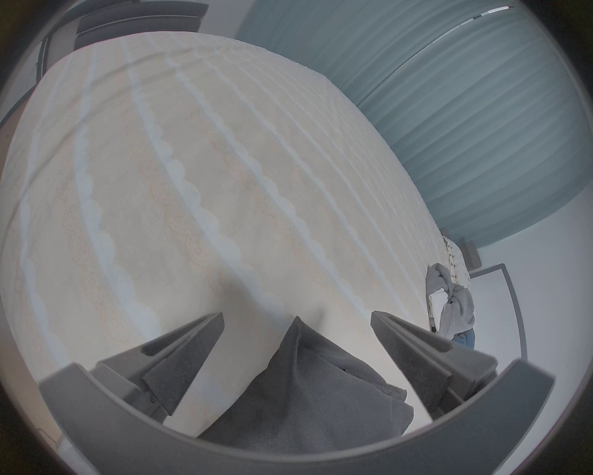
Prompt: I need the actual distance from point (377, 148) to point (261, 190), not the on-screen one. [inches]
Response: 25.9 in.

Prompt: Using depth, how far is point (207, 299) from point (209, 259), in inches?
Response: 1.1 in.

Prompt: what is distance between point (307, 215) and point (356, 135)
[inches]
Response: 18.0 in.

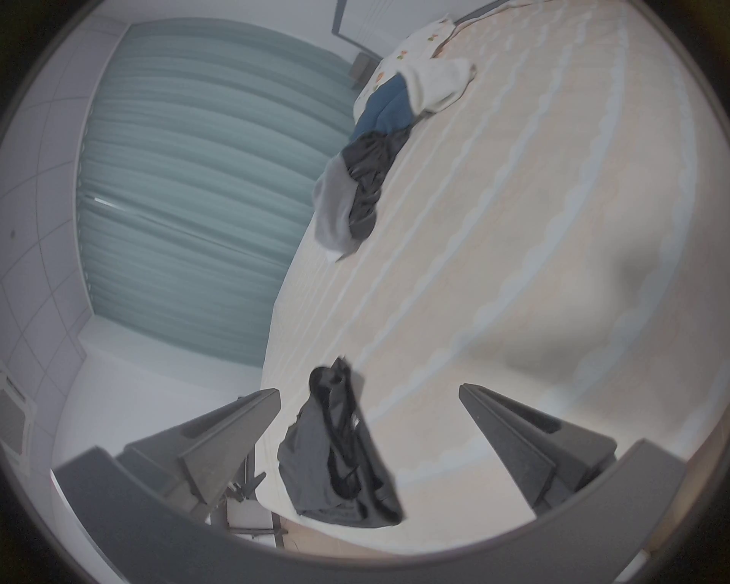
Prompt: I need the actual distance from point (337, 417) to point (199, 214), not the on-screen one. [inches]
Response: 71.0 in.

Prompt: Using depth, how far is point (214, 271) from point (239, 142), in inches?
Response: 44.0 in.

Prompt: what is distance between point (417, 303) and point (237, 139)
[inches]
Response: 64.6 in.

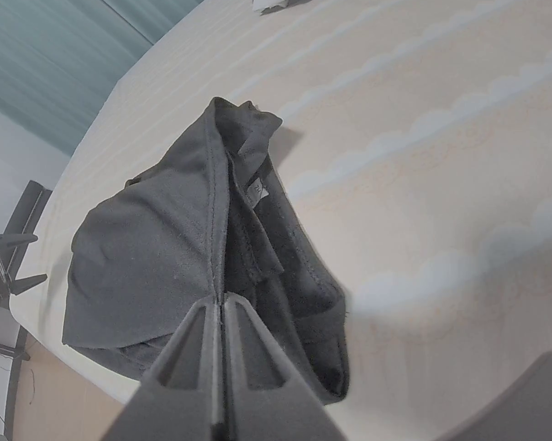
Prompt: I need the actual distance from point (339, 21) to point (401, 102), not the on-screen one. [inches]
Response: 5.7 in.

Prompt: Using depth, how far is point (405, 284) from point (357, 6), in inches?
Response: 10.7 in.

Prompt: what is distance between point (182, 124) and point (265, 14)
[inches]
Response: 9.6 in.

